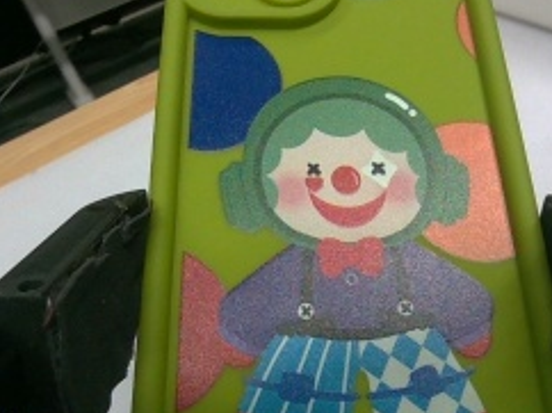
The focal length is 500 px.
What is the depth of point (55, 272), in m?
0.067
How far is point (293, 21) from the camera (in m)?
0.100
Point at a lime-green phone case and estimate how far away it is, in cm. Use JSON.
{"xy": [347, 359], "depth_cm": 7.9}
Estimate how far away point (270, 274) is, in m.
0.083
